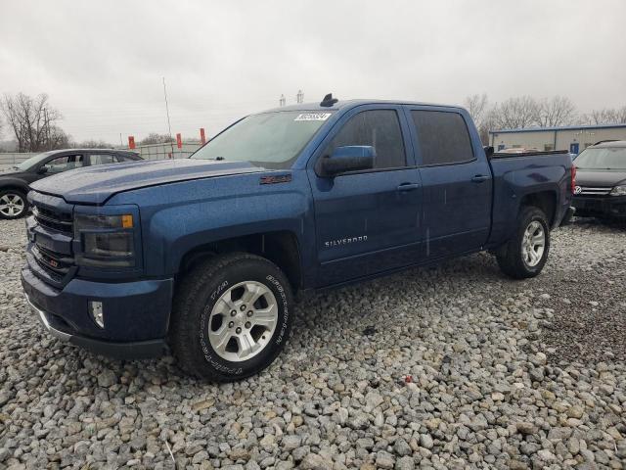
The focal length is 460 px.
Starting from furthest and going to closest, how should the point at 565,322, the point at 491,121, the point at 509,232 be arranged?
the point at 491,121
the point at 509,232
the point at 565,322

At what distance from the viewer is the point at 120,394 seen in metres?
2.94

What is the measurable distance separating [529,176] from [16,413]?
4.98m

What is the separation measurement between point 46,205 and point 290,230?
154cm

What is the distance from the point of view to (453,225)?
13.9 feet

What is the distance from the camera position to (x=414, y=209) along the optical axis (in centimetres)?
388

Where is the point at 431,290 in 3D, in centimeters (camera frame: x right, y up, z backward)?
(128, -59, -492)

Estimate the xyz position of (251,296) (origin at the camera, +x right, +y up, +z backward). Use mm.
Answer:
(-406, -406, -3037)

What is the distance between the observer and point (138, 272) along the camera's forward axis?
261 centimetres

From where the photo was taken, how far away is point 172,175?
2941mm

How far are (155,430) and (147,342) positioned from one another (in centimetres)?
49

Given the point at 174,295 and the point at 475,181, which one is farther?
the point at 475,181

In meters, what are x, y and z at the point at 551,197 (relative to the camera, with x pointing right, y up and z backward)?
(2.84, 0.45, -5.45)

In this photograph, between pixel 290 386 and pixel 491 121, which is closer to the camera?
pixel 290 386

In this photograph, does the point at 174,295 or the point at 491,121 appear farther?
the point at 491,121

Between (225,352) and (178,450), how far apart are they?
2.25 feet

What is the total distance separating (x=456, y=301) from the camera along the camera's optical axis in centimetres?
459

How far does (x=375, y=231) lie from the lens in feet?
11.9

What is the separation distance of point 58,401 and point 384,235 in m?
2.55

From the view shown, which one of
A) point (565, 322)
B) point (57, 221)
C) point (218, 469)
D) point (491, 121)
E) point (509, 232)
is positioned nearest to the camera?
point (218, 469)

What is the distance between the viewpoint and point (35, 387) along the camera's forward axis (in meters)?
3.03

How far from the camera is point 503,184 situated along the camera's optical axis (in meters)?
4.69

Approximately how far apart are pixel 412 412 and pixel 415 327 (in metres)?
1.28
